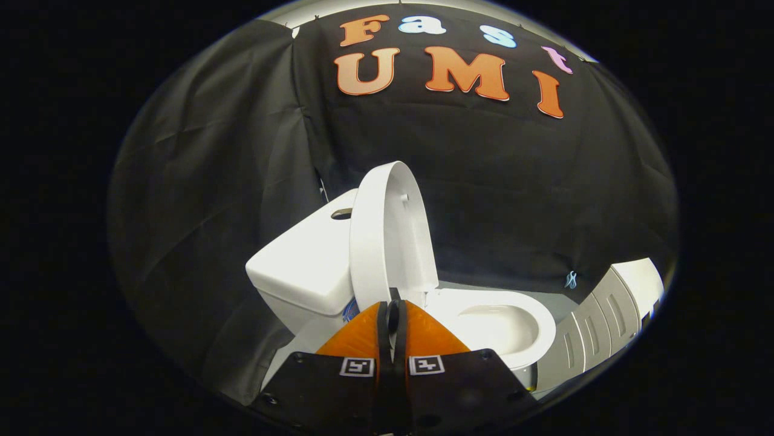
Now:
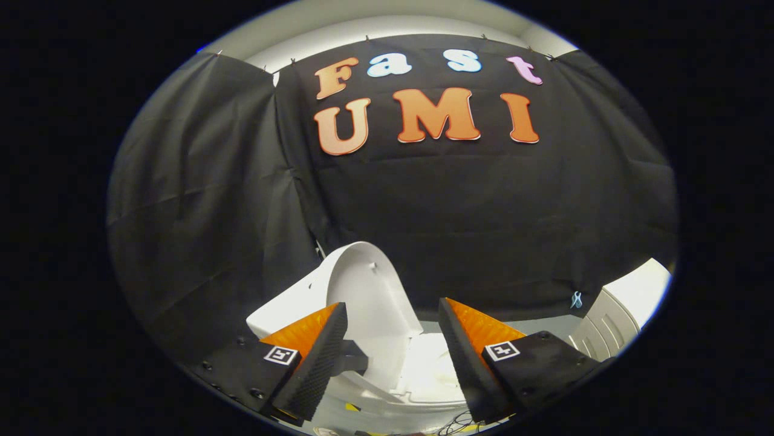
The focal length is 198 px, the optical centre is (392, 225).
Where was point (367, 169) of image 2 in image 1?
[387, 111]
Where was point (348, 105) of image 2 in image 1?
[375, 52]
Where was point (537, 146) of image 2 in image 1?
[561, 122]
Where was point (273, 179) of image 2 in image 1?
[281, 116]
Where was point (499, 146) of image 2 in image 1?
[526, 113]
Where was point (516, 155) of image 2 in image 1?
[541, 124]
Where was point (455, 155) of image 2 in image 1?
[482, 111]
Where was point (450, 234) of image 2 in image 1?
[464, 187]
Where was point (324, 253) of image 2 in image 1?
[327, 194]
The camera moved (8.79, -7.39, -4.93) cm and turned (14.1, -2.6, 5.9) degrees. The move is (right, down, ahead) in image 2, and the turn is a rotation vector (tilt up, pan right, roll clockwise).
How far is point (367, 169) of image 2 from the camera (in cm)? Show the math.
In image 1: (387, 111)
Lens distortion: too large to triangulate
Depth by eye ≈ 96.3 cm
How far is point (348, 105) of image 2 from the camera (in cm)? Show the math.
In image 1: (375, 52)
Lens distortion: too large to triangulate
Depth by eye ≈ 86.9 cm
